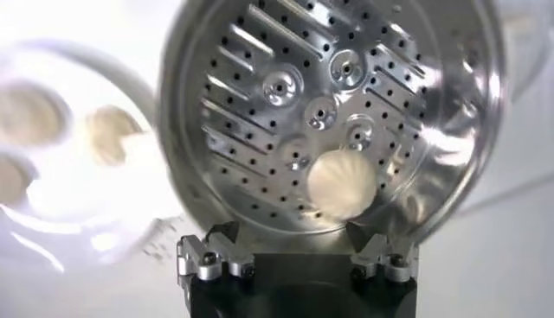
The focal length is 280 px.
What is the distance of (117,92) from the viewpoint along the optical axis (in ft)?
1.228

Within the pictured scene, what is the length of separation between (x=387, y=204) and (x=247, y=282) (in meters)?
0.249

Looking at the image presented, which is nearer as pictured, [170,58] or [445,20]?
[170,58]

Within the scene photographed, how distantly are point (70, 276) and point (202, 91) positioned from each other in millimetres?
424

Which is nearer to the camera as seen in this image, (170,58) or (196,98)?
(170,58)

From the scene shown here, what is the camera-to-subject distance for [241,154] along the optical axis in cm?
30.3

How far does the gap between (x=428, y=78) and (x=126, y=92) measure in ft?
1.279

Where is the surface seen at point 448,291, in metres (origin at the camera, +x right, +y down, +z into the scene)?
(0.375, 0.292, 0.624)

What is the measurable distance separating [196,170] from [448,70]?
284mm

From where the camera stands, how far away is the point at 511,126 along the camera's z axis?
1.699 feet

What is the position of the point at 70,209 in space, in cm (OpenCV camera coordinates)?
(-32.3, 7.6, 43.2)

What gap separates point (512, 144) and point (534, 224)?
20.7 cm

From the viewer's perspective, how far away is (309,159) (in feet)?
1.039

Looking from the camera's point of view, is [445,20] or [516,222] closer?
[445,20]

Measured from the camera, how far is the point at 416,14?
11.15 inches

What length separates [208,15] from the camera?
242mm

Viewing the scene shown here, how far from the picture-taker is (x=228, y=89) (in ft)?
0.920

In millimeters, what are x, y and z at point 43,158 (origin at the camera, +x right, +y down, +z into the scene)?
(-340, -2, 404)

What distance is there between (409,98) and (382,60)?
0.054m

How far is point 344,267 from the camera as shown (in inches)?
6.11

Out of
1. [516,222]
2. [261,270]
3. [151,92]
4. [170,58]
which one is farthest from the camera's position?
[516,222]

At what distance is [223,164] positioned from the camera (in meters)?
0.303

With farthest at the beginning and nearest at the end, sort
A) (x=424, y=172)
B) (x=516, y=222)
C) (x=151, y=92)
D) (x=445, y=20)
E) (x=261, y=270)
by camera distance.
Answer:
(x=516, y=222) > (x=151, y=92) > (x=424, y=172) > (x=445, y=20) > (x=261, y=270)
